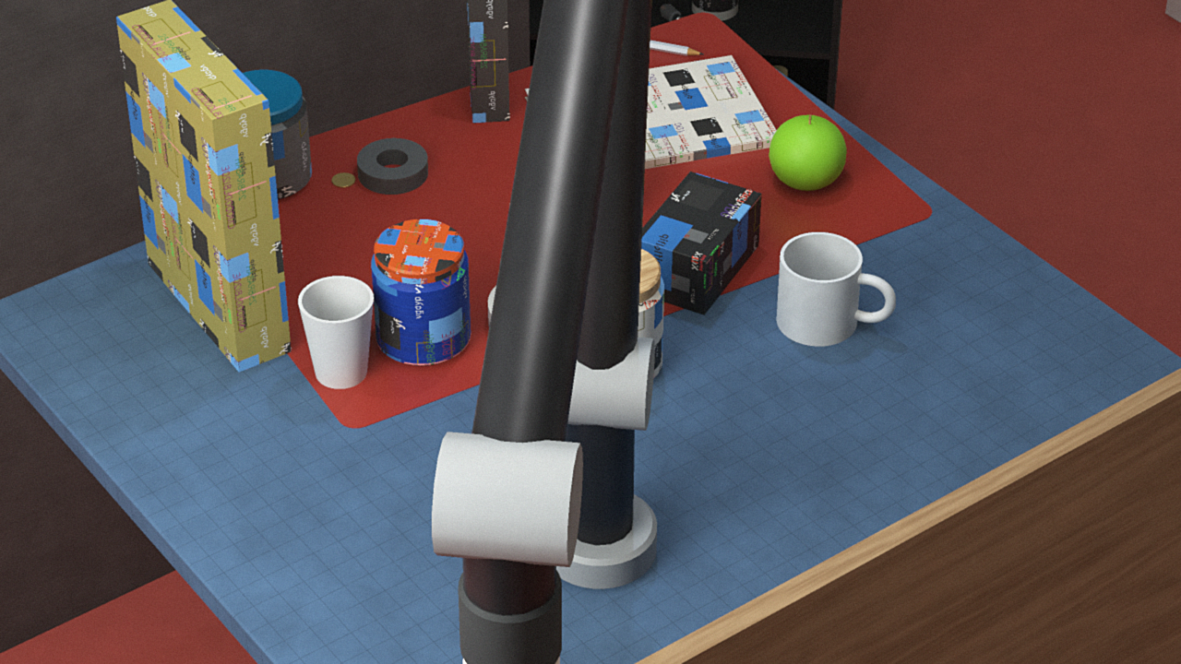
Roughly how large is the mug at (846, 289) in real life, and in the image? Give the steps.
True size ≈ 10.6 cm
Opposite edges: (778, 289), (892, 289)
Size in the image = 892 - 778 = 114 px
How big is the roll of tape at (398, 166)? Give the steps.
True size ≈ 7.1 cm
Opposite edges: (357, 166), (427, 166)
Size in the image = 427 - 357 = 70 px
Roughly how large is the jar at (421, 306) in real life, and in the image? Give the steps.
True size ≈ 13.5 cm
Opposite edges: (418, 219), (423, 365)
Size in the image = √((423 - 418)² + (365 - 219)²) = 146 px
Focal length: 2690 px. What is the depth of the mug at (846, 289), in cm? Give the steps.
Depth = focal length · true size / size in the image = 2690 · 10.6 / 114 = 250.1 cm
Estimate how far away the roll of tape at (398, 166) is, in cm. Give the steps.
Depth = focal length · true size / size in the image = 2690 · 7.1 / 70 = 272.8 cm
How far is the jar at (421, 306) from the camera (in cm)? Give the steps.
Depth = focal length · true size / size in the image = 2690 · 13.5 / 146 = 248.7 cm
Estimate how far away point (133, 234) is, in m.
3.100
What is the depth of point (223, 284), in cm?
243.7
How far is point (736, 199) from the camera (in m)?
2.589
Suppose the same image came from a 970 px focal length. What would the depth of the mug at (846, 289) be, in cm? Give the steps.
Depth = focal length · true size / size in the image = 970 · 10.6 / 114 = 90.2 cm
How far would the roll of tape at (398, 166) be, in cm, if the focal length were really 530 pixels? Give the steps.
Depth = focal length · true size / size in the image = 530 · 7.1 / 70 = 53.8 cm
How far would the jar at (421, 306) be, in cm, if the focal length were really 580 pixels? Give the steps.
Depth = focal length · true size / size in the image = 580 · 13.5 / 146 = 53.6 cm
